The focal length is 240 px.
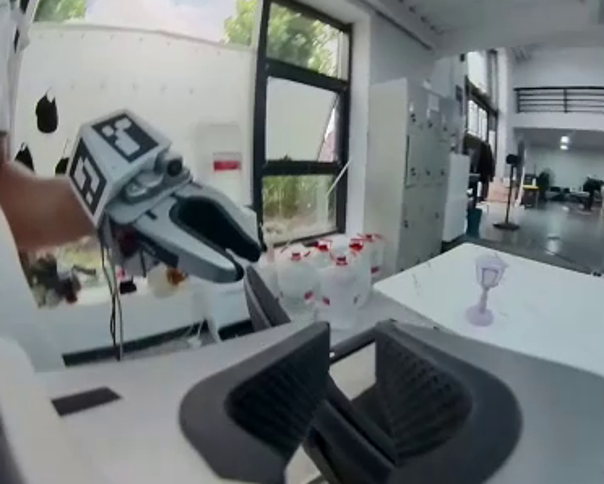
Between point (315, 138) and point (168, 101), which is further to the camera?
point (315, 138)

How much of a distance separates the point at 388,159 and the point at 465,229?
1785 mm

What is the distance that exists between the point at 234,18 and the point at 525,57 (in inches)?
198.47

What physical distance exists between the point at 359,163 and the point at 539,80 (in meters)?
4.18

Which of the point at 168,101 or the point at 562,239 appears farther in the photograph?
the point at 562,239

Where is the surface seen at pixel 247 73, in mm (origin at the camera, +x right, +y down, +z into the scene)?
(-469, -1256, 1613)

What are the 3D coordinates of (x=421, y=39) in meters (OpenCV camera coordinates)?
(1.286, -2.301, 1.965)

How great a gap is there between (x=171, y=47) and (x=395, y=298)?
1983 millimetres

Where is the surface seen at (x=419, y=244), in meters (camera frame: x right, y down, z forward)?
(1.123, 0.048, 2.175)

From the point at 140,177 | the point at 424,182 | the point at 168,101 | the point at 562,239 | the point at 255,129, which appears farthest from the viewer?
the point at 562,239

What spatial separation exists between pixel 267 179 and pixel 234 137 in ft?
2.70

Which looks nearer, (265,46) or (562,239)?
(265,46)

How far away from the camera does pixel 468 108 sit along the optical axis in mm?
2989

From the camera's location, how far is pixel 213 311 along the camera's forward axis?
155.0cm

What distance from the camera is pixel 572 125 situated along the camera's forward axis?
224.7 cm

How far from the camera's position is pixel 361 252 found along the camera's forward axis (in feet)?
5.78

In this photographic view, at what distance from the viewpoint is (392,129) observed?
1759mm

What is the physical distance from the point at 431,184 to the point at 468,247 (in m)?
1.23

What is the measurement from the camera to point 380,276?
2.17 meters

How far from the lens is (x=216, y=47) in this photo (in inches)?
56.75

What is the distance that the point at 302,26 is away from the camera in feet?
5.60

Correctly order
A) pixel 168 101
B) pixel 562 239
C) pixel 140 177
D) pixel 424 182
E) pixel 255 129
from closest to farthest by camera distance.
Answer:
pixel 140 177
pixel 168 101
pixel 255 129
pixel 424 182
pixel 562 239

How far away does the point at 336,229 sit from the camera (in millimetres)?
2572
